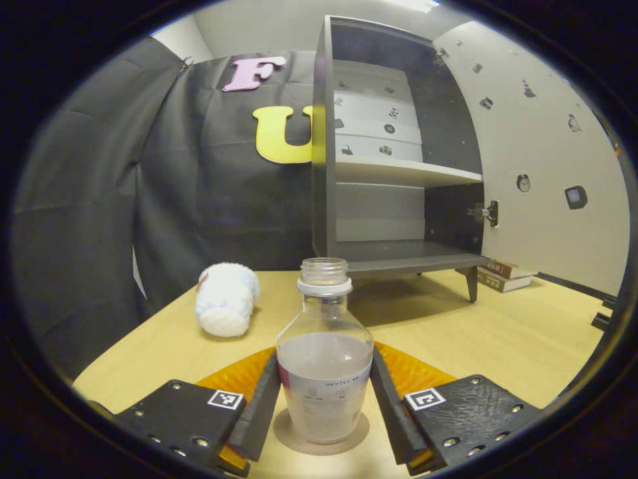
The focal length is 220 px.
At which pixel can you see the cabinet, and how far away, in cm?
[367,166], 37.8 cm

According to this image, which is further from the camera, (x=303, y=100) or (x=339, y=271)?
(x=303, y=100)

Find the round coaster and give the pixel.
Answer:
[286,438]

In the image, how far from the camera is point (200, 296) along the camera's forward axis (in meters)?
0.36

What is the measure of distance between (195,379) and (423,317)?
48.1cm

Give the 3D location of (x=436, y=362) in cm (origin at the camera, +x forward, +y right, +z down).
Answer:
(25.8, 19.7, 23.5)

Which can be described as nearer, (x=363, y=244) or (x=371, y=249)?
(x=371, y=249)

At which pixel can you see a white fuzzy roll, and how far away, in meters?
(226, 299), 0.356 meters

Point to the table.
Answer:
(500,346)

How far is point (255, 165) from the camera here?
762mm

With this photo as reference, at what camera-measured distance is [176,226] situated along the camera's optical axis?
0.73 m

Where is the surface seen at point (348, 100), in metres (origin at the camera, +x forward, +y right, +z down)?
(0.614, 0.103, -0.573)

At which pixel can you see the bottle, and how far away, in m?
(324,372), 0.092 m

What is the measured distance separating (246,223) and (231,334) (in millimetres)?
531

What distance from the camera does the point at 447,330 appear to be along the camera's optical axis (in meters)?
0.35

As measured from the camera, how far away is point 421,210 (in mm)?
670

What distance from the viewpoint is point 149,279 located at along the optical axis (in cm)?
71.2

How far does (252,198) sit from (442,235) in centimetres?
68.9

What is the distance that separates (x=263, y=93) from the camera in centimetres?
75.6

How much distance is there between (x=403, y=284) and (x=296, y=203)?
0.51 metres

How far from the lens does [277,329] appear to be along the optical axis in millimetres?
405

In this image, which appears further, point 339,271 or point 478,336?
point 478,336
